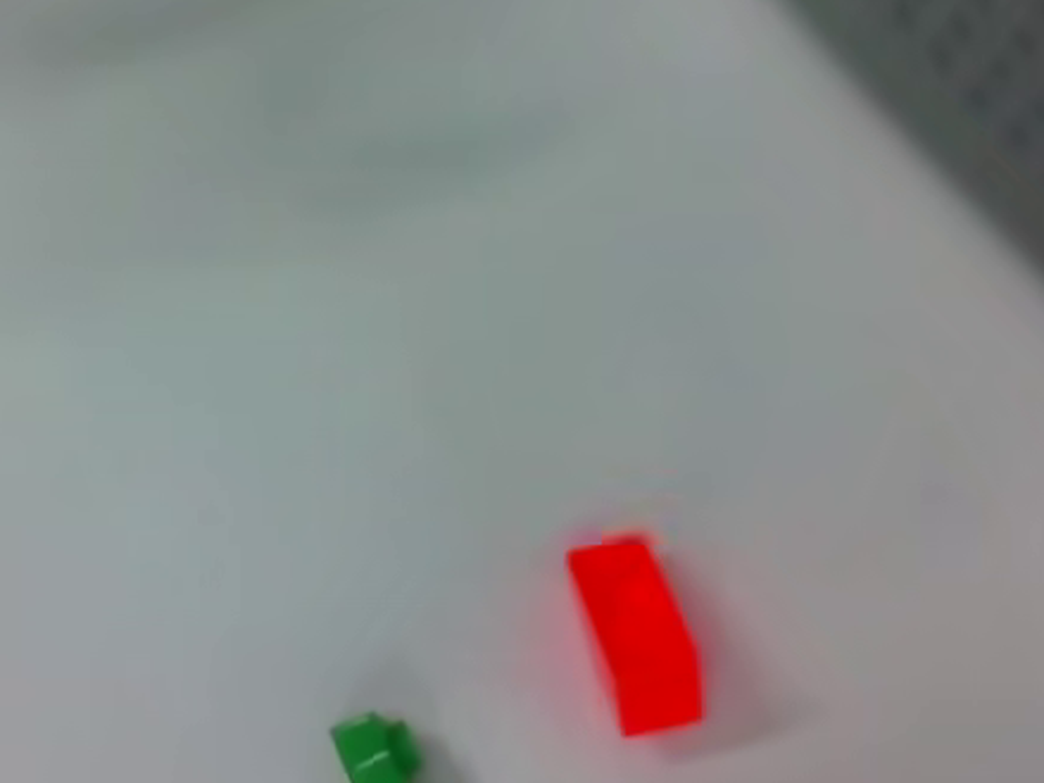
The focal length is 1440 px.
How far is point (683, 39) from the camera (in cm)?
30.6
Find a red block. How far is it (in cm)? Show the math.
Position in the image: (643, 639)
Opposite edges: (610, 538), (671, 726)
Size in pixels = √((671 − 610)² + (726 − 538)²) = 198 px
Real size ≈ 3.5 cm
Distance from the camera = focal length × real size ÷ size in pixels = 1440 × 3.5 ÷ 198 = 25.5 cm
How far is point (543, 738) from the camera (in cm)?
26.8
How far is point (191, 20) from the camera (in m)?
0.319
